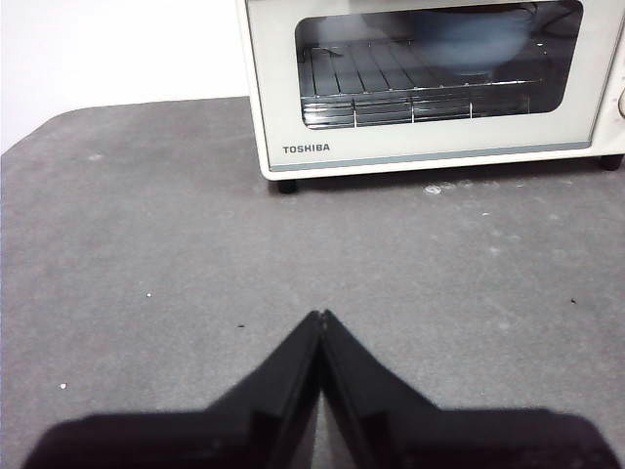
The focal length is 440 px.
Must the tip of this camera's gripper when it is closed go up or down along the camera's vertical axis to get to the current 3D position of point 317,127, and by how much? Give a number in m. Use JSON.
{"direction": "up", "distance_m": 0.124}

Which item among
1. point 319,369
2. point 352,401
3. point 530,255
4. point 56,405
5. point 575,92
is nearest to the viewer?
point 352,401

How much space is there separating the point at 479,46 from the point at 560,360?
0.243 m

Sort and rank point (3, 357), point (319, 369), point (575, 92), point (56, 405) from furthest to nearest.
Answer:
point (575, 92)
point (3, 357)
point (56, 405)
point (319, 369)

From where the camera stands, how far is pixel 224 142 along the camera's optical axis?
55.7cm

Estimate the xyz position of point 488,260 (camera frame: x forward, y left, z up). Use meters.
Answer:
(0.333, -0.127, -0.019)

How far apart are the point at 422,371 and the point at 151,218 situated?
0.283m

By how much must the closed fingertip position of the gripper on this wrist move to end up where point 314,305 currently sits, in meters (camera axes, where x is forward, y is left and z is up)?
(0.181, 0.004, -0.019)

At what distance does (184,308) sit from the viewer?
308mm

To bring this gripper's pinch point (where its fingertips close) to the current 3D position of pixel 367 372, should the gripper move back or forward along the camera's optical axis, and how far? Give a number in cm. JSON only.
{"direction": "back", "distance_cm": 3.2}

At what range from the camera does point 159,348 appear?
27.9 centimetres

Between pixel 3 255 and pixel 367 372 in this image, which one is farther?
pixel 3 255

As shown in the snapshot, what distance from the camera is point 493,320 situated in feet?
0.926

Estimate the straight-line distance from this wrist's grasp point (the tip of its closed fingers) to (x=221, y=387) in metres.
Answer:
0.152

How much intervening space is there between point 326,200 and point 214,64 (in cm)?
38.4

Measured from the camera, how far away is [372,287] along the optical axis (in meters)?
0.315

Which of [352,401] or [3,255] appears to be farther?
[3,255]

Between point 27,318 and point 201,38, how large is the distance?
19.50 inches

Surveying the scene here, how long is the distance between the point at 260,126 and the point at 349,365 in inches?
12.62

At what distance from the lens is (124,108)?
69.3cm

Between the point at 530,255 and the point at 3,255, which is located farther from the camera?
the point at 3,255

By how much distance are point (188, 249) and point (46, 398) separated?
0.148 metres

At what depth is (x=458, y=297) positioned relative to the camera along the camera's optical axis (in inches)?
11.90

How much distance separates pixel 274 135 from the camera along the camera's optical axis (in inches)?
15.39

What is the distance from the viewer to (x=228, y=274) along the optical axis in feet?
1.106

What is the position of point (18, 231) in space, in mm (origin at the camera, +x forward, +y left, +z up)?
(406, 275, 4)

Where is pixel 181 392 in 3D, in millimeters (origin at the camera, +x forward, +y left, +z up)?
(251, 78, -89)
